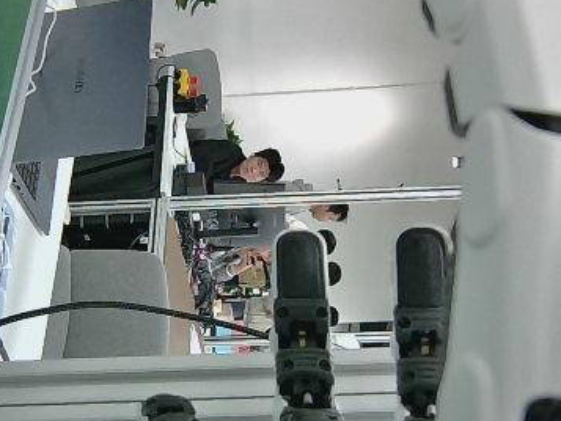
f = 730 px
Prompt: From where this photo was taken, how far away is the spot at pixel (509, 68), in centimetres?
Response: 7.9 cm.

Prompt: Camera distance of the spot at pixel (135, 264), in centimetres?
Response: 183.0 cm.

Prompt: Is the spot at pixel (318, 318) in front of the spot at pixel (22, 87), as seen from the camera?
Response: Yes.

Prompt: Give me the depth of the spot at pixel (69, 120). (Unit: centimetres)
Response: 109.5 cm.

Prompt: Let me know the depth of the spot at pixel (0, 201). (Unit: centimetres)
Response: 37.5 cm.

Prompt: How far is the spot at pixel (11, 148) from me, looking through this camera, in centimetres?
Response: 39.7 cm.

